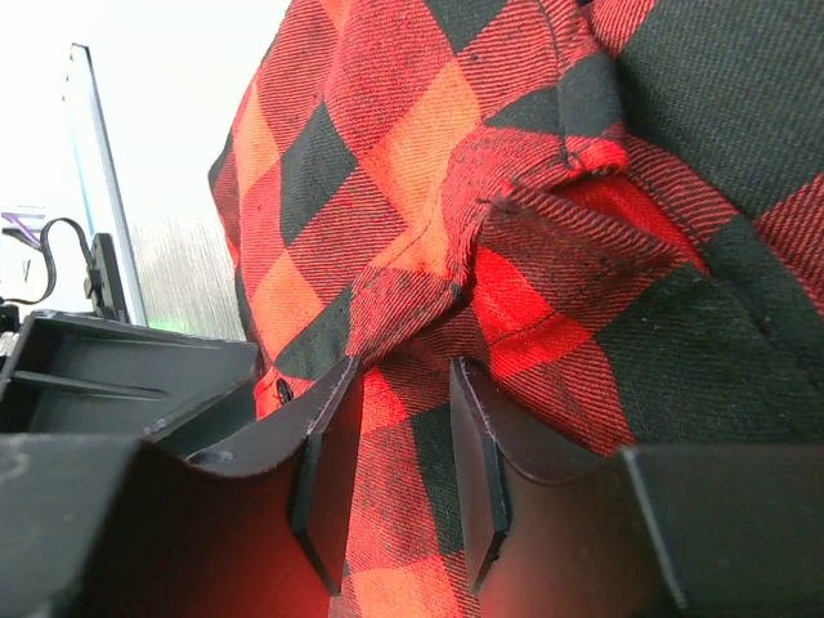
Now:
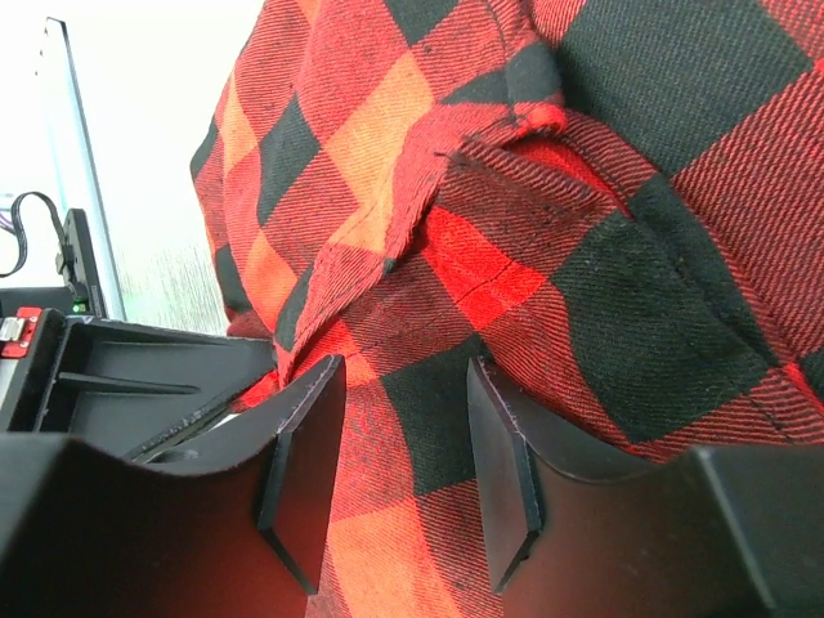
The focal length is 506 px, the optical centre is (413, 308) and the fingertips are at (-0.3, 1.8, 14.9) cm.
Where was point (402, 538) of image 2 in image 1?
[429, 598]
